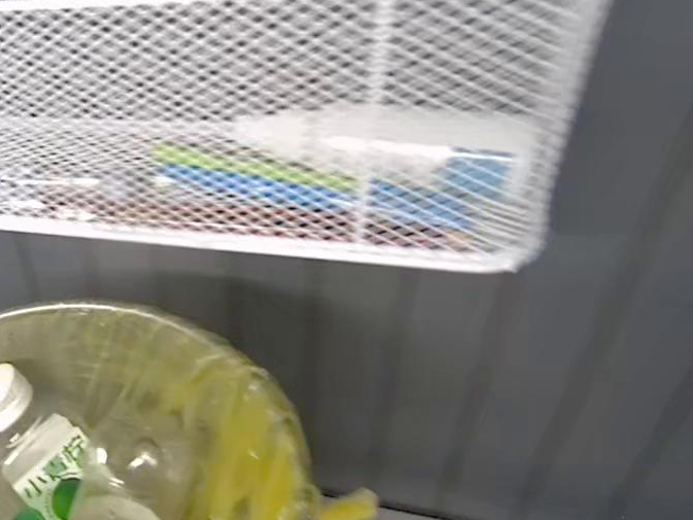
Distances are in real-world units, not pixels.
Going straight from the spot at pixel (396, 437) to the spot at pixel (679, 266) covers 8.6in.
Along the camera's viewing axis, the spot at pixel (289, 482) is 11.9in out.
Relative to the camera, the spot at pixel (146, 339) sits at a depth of 14.6in.
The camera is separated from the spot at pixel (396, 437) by 23.0in.
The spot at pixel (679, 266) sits 18.2in from the camera.
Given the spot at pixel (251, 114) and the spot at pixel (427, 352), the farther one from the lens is the spot at pixel (427, 352).
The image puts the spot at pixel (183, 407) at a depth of 14.6in.
